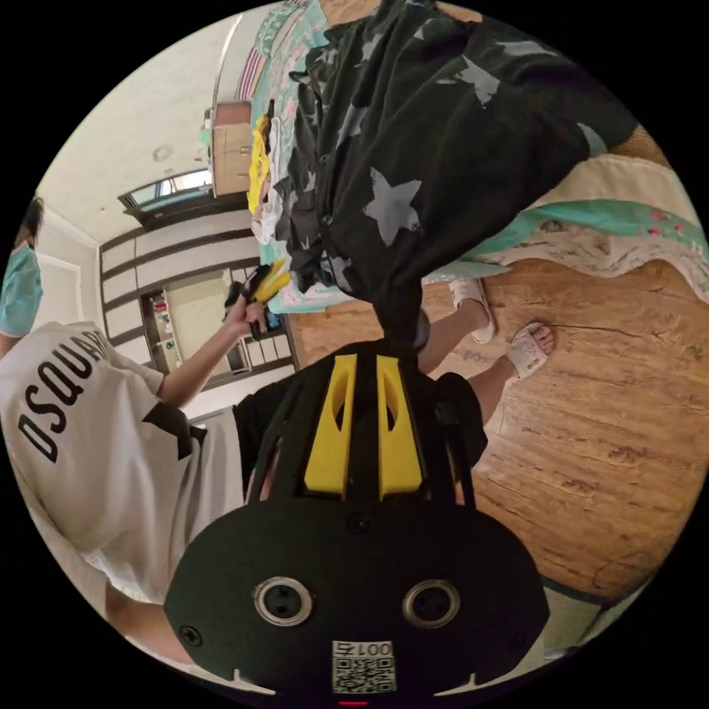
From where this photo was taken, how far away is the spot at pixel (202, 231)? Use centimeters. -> 207.8 centimeters
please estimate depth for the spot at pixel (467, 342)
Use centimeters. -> 75.8 centimeters
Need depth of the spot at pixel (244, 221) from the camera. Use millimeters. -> 2344 millimeters
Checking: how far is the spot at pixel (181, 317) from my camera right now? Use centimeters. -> 246.1 centimeters
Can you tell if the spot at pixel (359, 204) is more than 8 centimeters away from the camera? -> yes
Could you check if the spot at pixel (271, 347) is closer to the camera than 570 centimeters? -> yes
